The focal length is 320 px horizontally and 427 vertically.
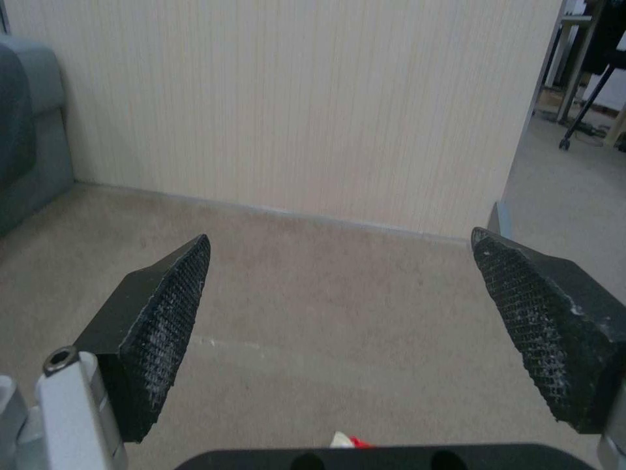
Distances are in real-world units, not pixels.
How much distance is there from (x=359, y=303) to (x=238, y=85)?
19.13 inches

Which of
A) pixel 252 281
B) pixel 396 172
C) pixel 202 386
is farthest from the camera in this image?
pixel 396 172

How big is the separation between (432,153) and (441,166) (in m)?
0.036

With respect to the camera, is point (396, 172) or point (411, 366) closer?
point (411, 366)

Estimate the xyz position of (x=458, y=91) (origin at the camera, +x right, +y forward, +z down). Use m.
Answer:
(0.340, 0.752, -0.259)

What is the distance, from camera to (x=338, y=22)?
718mm

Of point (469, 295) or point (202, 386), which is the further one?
point (469, 295)

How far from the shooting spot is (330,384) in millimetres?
499

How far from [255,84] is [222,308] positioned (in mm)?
421

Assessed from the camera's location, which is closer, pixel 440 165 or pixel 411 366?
pixel 411 366

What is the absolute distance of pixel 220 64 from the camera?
2.490ft

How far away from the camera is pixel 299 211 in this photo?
2.923ft

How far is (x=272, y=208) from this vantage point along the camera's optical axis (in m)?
0.884

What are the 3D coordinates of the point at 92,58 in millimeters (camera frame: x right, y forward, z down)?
(-537, 764, -324)

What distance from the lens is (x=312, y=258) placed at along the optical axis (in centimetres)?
73.6

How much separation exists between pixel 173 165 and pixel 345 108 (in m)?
0.470

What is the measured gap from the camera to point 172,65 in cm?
76.4

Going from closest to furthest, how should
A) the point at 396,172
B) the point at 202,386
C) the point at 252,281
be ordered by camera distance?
1. the point at 202,386
2. the point at 252,281
3. the point at 396,172

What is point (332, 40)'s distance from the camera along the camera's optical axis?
2.400 feet

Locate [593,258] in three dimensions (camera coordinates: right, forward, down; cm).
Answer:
(79.9, 90.9, 4.7)

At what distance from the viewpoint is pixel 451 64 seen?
0.731 metres

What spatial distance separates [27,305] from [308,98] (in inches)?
24.94

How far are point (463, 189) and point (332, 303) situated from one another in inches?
18.27
